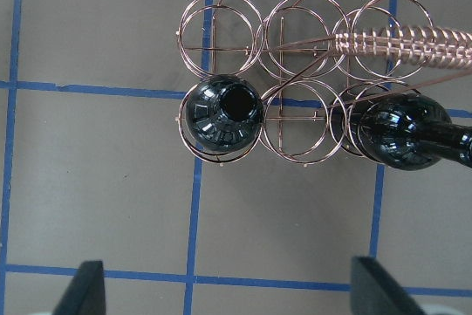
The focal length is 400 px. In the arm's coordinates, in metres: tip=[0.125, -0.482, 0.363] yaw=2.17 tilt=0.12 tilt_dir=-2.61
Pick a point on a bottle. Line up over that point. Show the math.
Bottle: pixel (224, 105)
Where the gripper would land: (203, 168)
Offset right in the picture: about 0.009 m
Offset up in the picture: about 0.069 m
Picture right, in the arm's axes = (cos(yaw), sin(yaw)) = (cos(2.17), sin(2.17)) = (-0.564, 0.826)
Picture up, in the arm's axes = (-sin(yaw), cos(yaw)) = (-0.826, -0.564)
Move = offset right * picture right + offset up * picture up = 0.009 * (-0.564, 0.826) + 0.069 * (-0.826, -0.564) = (-0.062, -0.031) m
Target = tip + move = (0.125, -0.482) + (-0.062, -0.031) = (0.063, -0.513) m
Length of the move = sqrt((-0.062)^2 + (-0.031)^2) = 0.069 m
Lined up before moving (within 0.02 m)? 0.069 >= 0.02, so no
